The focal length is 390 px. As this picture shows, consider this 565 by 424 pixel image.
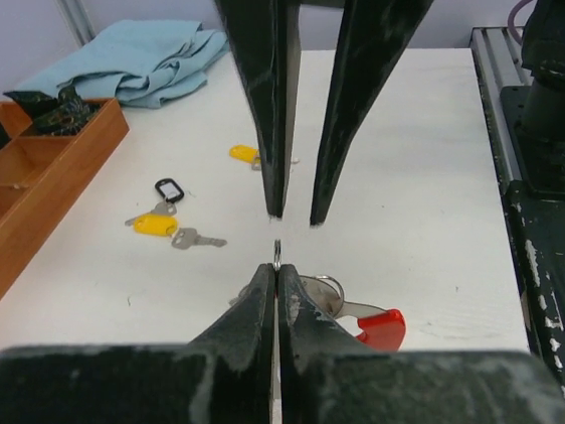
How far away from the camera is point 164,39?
2.123ft

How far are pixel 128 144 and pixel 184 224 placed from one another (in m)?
0.185

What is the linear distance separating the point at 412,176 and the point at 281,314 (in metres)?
0.338

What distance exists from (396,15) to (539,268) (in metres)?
0.290

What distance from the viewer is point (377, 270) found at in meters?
0.322

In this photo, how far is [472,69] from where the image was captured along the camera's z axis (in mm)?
546

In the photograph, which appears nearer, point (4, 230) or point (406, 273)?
point (406, 273)

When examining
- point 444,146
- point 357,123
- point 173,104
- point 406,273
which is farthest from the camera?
point 173,104

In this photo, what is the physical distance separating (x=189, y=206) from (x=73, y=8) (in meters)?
0.594

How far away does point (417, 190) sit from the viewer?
0.384m

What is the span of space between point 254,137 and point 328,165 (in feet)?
1.233

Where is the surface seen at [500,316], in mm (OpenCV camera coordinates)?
(158, 76, 280)

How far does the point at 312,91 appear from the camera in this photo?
0.552 metres

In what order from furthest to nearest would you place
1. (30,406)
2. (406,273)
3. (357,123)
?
(406,273)
(357,123)
(30,406)

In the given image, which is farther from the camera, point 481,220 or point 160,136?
point 160,136

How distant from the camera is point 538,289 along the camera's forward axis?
0.951ft

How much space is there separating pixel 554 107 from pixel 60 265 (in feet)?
1.606

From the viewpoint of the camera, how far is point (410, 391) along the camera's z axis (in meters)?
0.031

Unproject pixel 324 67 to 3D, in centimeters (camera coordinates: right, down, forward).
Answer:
(6.3, -21.9, 60.1)

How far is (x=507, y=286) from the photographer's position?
297 millimetres

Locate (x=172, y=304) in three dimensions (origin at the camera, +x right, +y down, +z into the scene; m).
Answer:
(-0.091, 0.076, 0.321)

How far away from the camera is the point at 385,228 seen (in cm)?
35.4

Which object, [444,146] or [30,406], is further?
[444,146]
